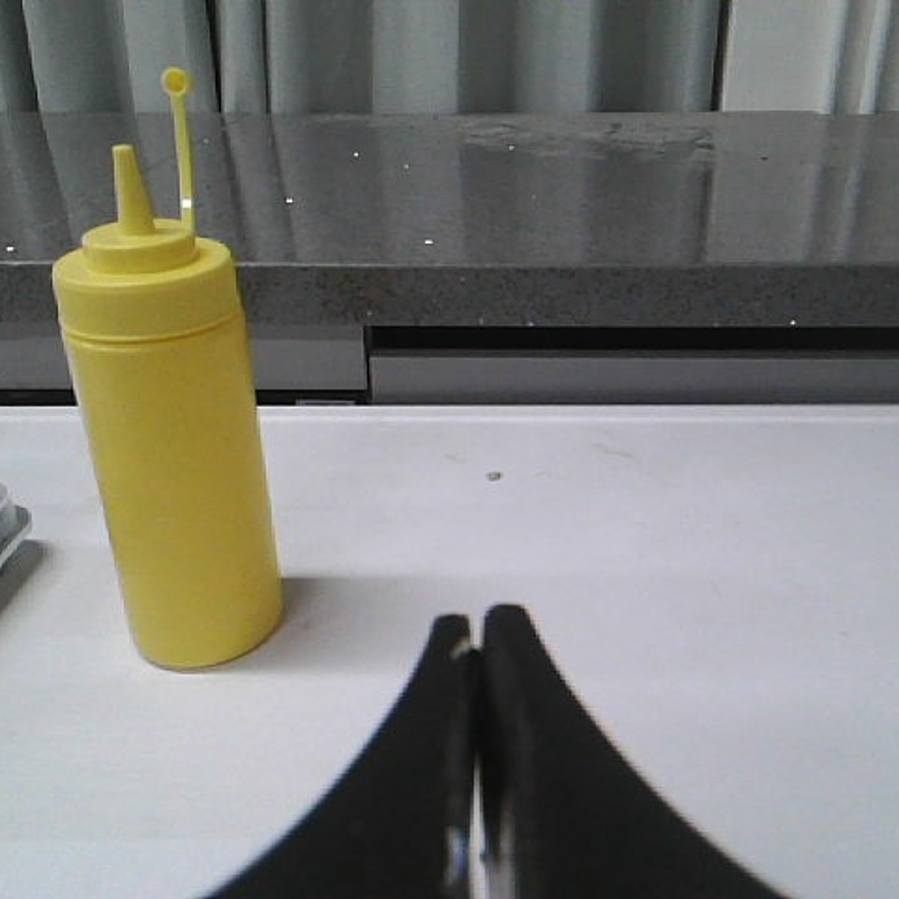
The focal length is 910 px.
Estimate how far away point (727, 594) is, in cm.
40.4
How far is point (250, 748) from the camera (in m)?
0.330
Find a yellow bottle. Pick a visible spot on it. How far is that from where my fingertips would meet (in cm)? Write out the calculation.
Where the fingertips would meet: at (497, 678), depth ≈ 11.7 cm
Yellow bottle: at (171, 433), depth ≈ 31.8 cm
Forward = object depth − fingertip depth = 31.8 − 11.7 = 20.1 cm
Right of the fingertips ≈ -11.2 cm
Down from the fingertips ≈ -3.0 cm
Total distance = √(forward² + right² + down²) = √(20.1² + (-11.2)² + (-3.0)²) = 23.2 cm
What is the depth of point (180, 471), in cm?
32.6
